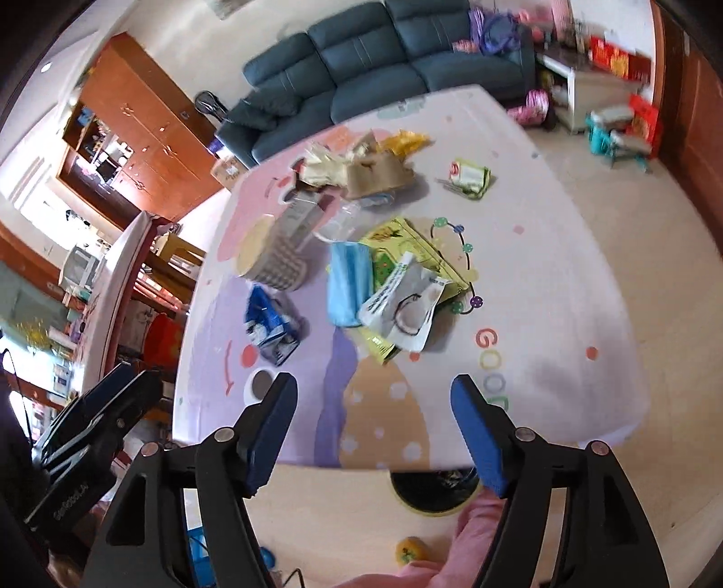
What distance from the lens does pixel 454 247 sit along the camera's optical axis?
0.297m

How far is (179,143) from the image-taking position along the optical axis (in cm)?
175.9

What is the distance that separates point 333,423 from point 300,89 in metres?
2.224

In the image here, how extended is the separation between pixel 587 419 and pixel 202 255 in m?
1.995

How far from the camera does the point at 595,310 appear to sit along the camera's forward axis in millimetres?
208

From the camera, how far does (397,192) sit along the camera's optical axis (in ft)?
1.202

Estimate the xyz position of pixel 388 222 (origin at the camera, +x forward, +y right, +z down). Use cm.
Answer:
(32.4, 1.8, -10.7)

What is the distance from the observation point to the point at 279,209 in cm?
47.1

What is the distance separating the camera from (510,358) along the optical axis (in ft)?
0.747

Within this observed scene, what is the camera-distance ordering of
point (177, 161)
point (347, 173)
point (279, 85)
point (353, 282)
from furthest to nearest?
point (177, 161)
point (279, 85)
point (347, 173)
point (353, 282)

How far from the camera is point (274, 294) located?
0.375 metres

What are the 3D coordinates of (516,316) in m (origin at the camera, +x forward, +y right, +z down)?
(0.241, 0.135, 0.005)

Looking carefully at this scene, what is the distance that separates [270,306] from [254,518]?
3.861 feet

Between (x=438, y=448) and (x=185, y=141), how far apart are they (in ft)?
9.575

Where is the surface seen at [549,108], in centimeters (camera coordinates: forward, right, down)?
(102.8, 100.7, -116.1)

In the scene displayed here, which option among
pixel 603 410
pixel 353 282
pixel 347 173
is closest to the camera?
pixel 603 410

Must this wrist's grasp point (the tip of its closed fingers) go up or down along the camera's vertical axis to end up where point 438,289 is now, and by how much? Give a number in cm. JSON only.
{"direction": "up", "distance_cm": 5.7}

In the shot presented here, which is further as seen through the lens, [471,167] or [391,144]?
[391,144]

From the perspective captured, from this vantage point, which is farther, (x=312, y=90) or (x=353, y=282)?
(x=312, y=90)

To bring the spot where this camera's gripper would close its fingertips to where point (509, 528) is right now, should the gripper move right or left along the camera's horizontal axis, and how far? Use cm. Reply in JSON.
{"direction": "right", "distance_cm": 2.9}

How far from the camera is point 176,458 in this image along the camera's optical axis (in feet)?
0.222

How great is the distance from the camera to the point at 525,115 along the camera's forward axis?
1084 mm

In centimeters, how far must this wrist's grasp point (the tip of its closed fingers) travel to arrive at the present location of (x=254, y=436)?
6.6

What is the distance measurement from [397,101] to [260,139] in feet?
3.056

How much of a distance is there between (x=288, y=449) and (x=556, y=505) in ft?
2.797

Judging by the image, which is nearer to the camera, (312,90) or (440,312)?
(440,312)

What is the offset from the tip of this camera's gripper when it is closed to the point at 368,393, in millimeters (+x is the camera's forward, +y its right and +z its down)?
(137, -7, 45)
